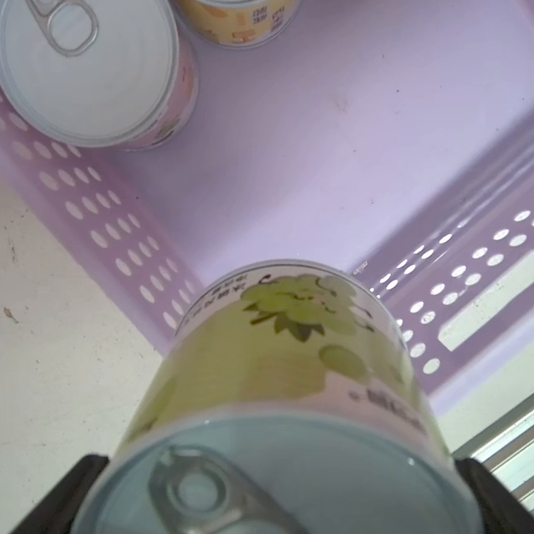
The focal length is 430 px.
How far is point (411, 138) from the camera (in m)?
0.25
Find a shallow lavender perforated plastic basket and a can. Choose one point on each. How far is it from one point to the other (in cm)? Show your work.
Shallow lavender perforated plastic basket: at (505, 93), depth ~ 24.8 cm
Can: at (94, 61), depth ~ 17.8 cm
Offset in the image plane ~ 20.5 cm
Depth offset = 24.8 - 17.8 = 7.0 cm
Total distance = sqrt(offset in the image plane**2 + depth offset**2) = sqrt(20.5**2 + 7.0**2) = 21.7 cm
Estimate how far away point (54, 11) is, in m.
0.17
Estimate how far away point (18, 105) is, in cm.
17.9
